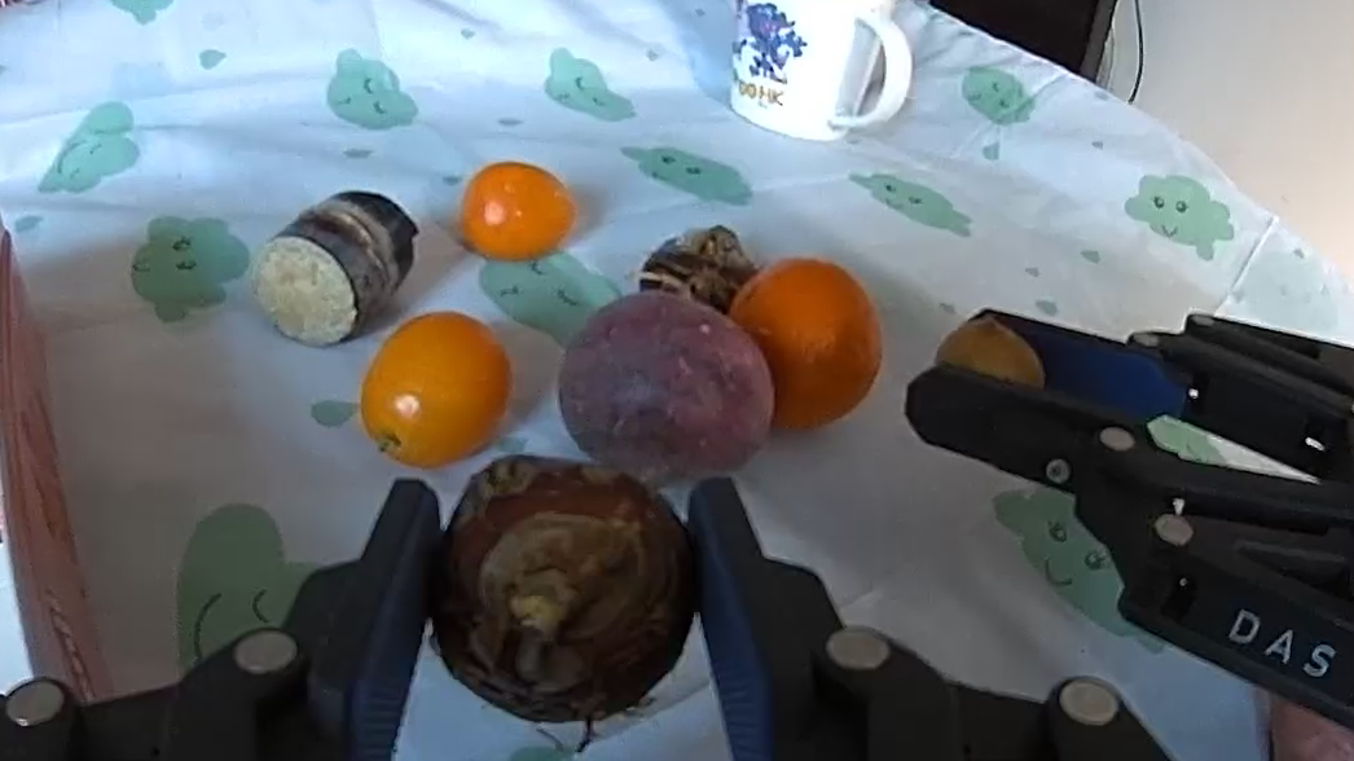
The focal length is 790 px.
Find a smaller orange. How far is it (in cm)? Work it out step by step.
Position in the image: (438, 388)
Endpoints: (402, 463), (474, 318)
Apparent size = sqrt((474 - 402)^2 + (463 - 318)^2) = 162 px
True size ≈ 4.0 cm
Depth = focal length * true size / apparent size = 790 * 4.0 / 162 = 19.5 cm
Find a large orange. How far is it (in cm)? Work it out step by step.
Position in the image: (809, 339)
Endpoints: (782, 259), (844, 417)
Apparent size = sqrt((844 - 782)^2 + (417 - 259)^2) = 170 px
True size ≈ 4.7 cm
Depth = focal length * true size / apparent size = 790 * 4.7 / 170 = 21.8 cm
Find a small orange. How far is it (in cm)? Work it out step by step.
Position in the image: (515, 210)
Endpoints: (462, 192), (570, 235)
Apparent size = sqrt((570 - 462)^2 + (235 - 192)^2) = 116 px
True size ≈ 4.1 cm
Depth = focal length * true size / apparent size = 790 * 4.1 / 116 = 27.9 cm
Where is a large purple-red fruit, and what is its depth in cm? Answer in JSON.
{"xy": [664, 385], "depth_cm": 17.0}
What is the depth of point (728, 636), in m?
0.09
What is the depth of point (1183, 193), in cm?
33.9
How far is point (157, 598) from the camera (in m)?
0.15
